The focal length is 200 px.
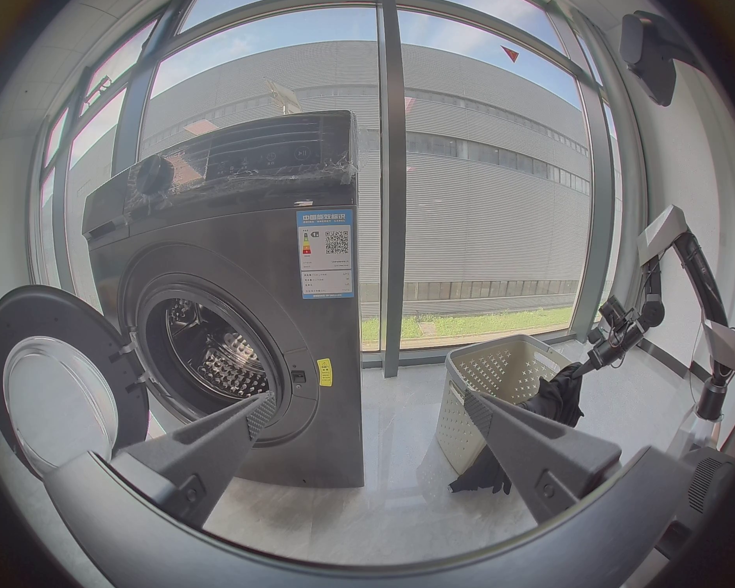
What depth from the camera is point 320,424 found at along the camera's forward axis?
0.344 meters

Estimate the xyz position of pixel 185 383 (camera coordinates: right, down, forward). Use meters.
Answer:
(-0.440, 0.219, 0.364)

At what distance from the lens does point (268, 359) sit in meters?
0.297

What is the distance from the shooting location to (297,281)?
0.255 metres

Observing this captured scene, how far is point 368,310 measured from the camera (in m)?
0.997

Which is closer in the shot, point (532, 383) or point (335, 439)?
point (335, 439)

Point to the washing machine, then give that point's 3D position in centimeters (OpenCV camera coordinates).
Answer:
[248,305], at (-17.2, 1.7, 26.9)

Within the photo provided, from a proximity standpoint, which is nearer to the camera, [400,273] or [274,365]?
[274,365]

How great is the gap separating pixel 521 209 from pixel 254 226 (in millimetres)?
1243

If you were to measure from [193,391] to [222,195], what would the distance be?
0.465 metres

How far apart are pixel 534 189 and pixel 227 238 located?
1.381m

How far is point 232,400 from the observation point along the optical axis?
0.409 m

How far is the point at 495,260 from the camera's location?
3.215ft

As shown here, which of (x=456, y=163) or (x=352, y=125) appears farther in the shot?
(x=456, y=163)

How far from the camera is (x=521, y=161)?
0.809 metres

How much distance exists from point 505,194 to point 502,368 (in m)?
0.847

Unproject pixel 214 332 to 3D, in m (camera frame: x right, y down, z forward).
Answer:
(-0.521, 0.134, 0.588)

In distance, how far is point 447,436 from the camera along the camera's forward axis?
53.7cm
